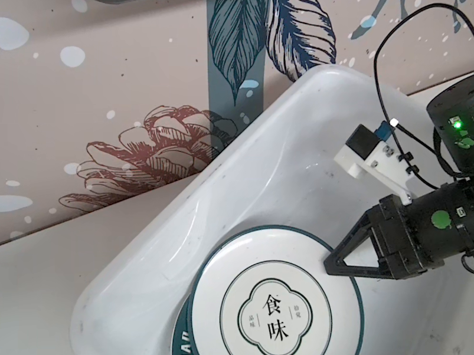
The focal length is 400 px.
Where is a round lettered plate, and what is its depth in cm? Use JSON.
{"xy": [274, 315], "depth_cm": 43.4}
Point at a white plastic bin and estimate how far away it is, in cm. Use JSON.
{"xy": [467, 337], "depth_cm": 42.9}
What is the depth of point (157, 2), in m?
0.412
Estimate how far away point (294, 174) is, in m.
0.558
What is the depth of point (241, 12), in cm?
46.6
